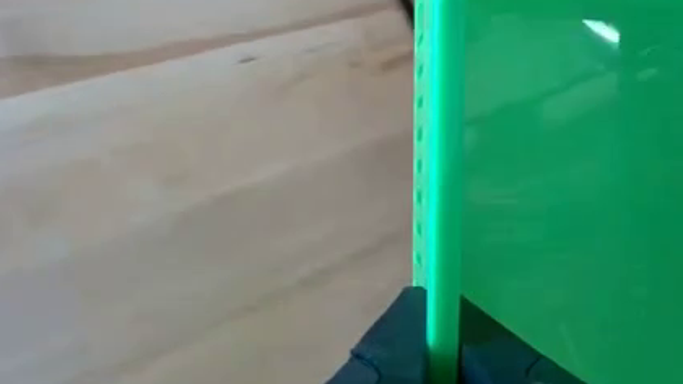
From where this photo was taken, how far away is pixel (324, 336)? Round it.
0.31m.
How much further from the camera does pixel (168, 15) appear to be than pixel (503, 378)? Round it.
0.27m.
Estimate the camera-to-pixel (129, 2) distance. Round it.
0.33m.
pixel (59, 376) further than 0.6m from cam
No.
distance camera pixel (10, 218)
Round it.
0.28m.
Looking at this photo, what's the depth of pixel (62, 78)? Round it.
0.31m.
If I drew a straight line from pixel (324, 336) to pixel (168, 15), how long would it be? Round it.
0.22m.
